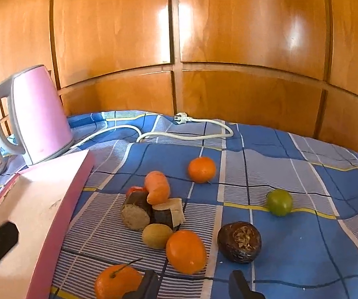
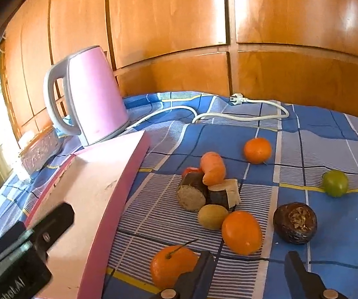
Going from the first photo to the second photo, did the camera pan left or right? left
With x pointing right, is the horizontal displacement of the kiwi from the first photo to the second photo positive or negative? positive
